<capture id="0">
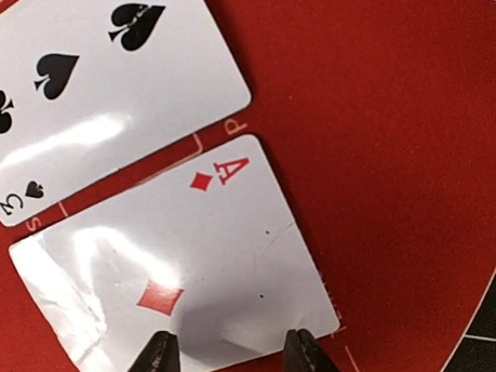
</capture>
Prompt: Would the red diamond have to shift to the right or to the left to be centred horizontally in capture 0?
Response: Right.

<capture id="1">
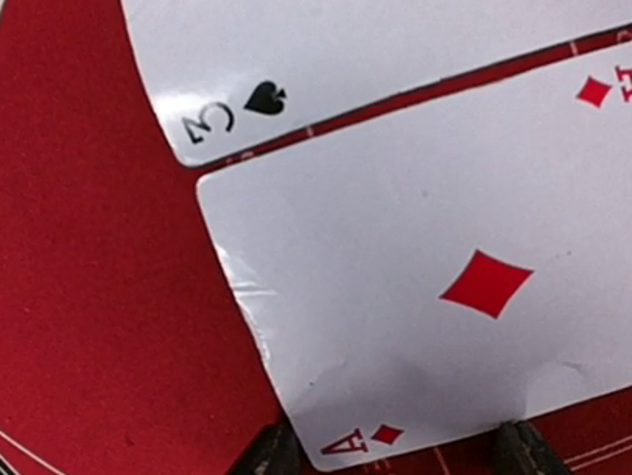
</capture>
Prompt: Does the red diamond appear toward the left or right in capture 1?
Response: Right.

